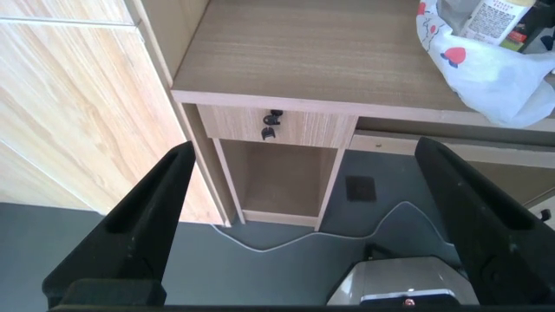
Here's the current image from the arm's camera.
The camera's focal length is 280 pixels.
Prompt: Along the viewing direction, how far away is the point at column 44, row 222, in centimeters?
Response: 111.6

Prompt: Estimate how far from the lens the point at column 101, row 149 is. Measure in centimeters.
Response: 65.6

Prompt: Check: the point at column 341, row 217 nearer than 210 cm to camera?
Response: Yep

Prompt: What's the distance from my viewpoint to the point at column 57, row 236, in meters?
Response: 1.085

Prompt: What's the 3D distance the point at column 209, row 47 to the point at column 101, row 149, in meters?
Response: 0.355

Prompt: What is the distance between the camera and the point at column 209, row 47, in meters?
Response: 0.535

